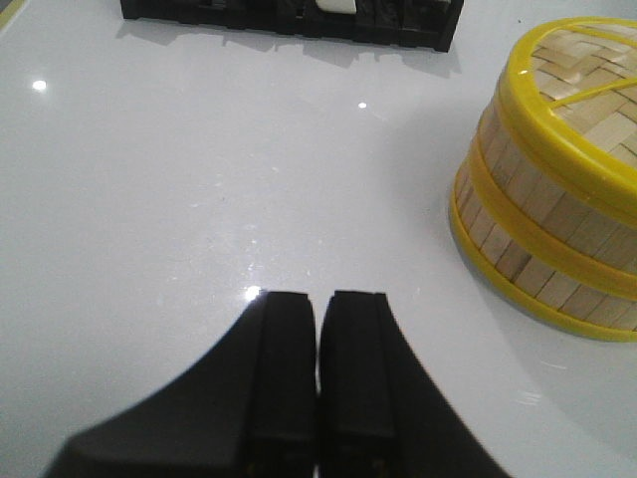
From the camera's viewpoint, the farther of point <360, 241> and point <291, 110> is point <291, 110>.
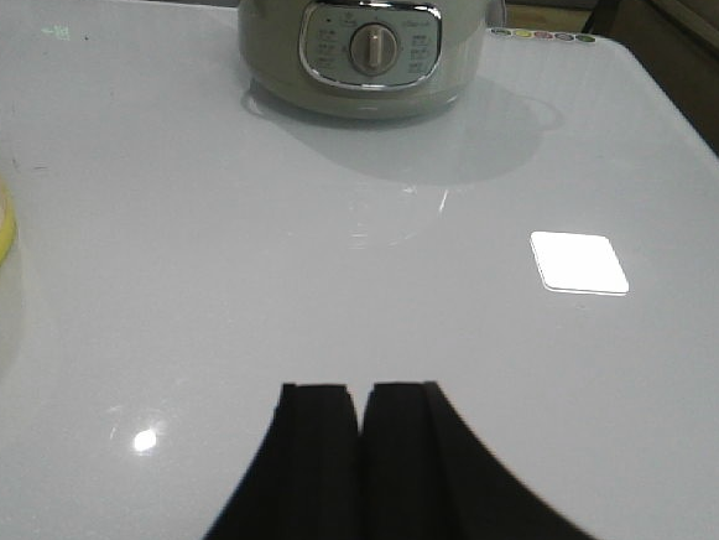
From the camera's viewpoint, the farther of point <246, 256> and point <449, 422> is point <246, 256>.
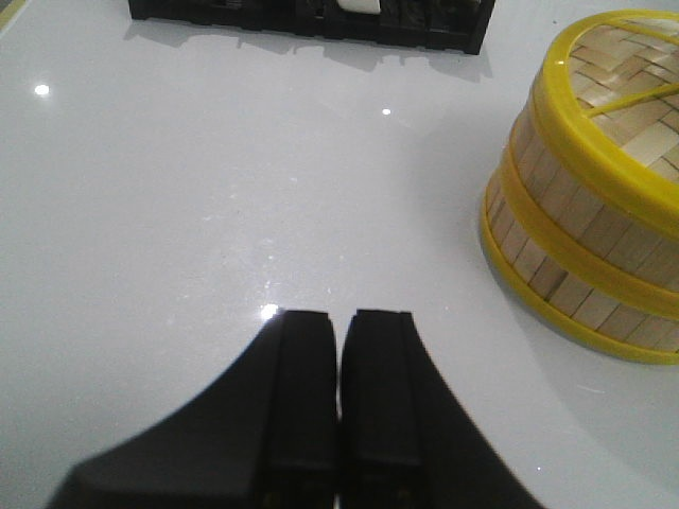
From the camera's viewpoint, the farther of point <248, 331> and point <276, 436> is point <248, 331>.
